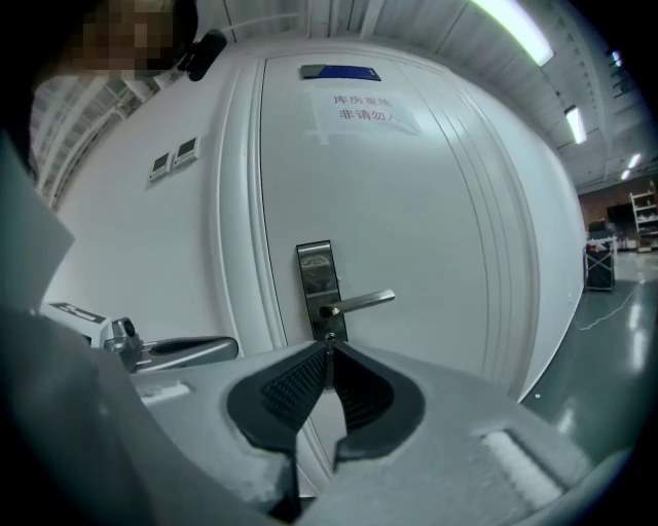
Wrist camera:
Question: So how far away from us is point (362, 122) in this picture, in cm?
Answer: 32.5 centimetres

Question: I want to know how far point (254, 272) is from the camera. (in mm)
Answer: 292 millimetres

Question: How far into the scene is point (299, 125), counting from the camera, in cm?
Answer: 31.4 centimetres

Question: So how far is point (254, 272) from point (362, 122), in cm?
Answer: 45.8 centimetres

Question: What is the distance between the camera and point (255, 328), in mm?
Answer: 285 millimetres

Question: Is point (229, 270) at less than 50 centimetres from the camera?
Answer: yes

